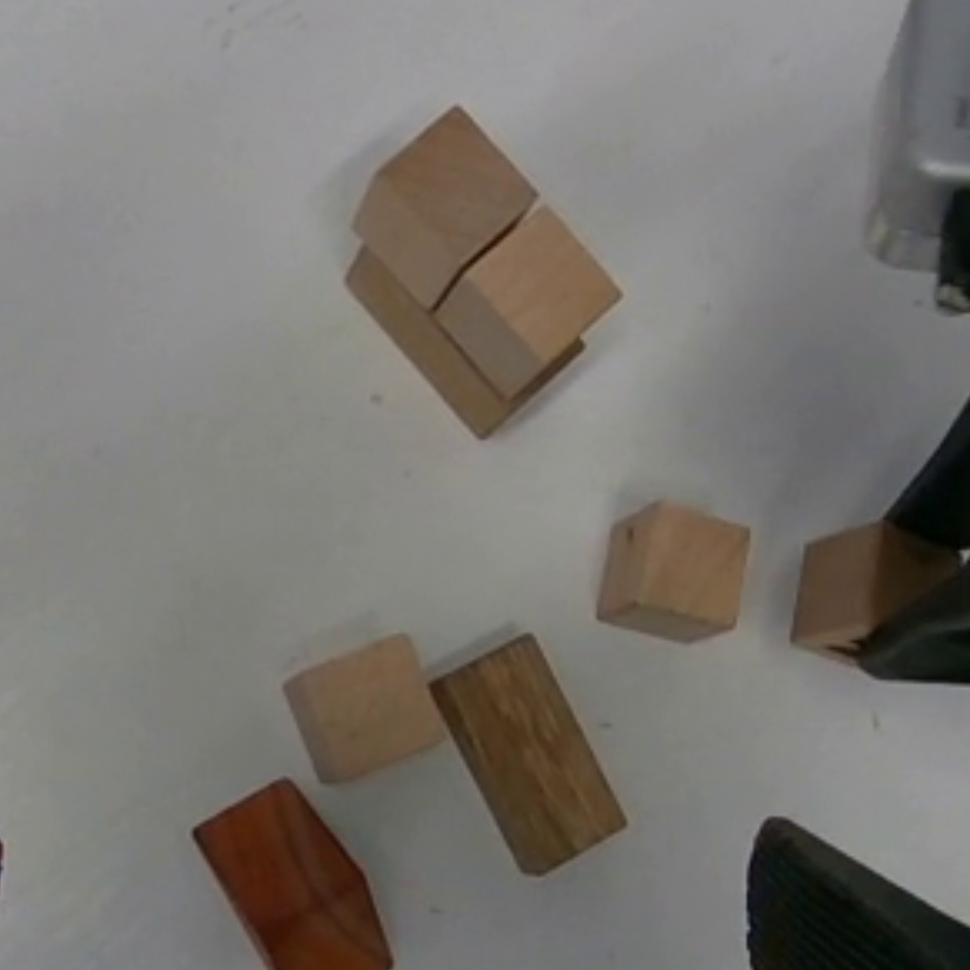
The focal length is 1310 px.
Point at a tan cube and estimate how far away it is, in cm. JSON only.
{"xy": [675, 558], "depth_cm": 35.3}
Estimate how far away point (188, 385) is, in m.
0.353
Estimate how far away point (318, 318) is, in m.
0.364
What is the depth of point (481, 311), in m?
0.320
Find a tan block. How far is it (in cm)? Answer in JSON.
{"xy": [528, 305], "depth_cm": 31.6}
